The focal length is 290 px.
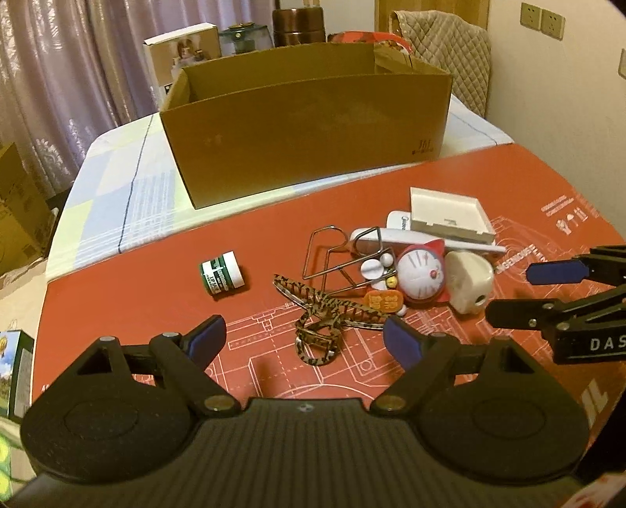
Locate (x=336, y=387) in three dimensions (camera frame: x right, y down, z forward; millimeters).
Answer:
(22, 99, 191)

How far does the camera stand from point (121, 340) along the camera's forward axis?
0.718 feet

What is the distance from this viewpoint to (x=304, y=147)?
307mm

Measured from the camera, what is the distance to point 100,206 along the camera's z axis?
0.351 metres

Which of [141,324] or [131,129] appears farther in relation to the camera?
[131,129]

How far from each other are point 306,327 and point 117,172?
41.5 centimetres

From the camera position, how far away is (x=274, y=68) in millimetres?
407

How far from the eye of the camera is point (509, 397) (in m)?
0.052

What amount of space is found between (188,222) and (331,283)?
176mm

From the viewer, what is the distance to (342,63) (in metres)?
0.427

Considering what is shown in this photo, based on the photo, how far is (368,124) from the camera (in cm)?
30.5

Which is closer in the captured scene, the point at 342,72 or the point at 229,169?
the point at 229,169

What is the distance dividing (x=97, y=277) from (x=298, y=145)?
27.2cm

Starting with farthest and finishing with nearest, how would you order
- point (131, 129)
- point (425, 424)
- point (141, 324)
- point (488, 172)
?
1. point (131, 129)
2. point (488, 172)
3. point (141, 324)
4. point (425, 424)

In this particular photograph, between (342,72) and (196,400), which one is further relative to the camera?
(342,72)

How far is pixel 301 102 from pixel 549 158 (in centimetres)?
93.8

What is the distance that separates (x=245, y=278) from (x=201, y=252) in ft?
0.198

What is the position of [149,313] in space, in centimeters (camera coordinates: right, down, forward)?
(-14.5, 6.0, 23.9)

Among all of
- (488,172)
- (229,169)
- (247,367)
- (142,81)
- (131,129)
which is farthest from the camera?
(142,81)

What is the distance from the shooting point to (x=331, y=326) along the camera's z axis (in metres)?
0.215

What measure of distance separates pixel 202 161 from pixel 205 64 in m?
0.217

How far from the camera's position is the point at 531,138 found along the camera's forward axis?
2.394ft

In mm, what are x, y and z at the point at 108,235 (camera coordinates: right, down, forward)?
(-250, -16, 309)
